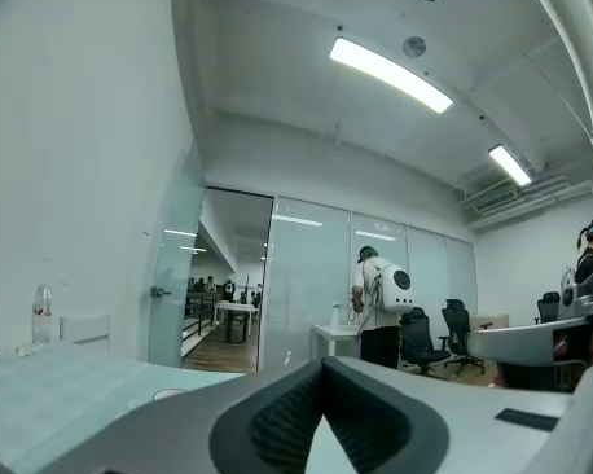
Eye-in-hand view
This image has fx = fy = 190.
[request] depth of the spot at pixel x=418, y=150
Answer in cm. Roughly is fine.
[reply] 265 cm
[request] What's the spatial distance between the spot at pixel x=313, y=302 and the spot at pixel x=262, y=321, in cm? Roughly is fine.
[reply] 64 cm
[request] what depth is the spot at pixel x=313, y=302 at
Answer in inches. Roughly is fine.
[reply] 87 in
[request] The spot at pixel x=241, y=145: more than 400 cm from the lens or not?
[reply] nope
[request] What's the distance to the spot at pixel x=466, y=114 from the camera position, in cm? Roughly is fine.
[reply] 182 cm
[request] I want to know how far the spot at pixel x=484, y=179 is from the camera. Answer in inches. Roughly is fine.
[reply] 109 in
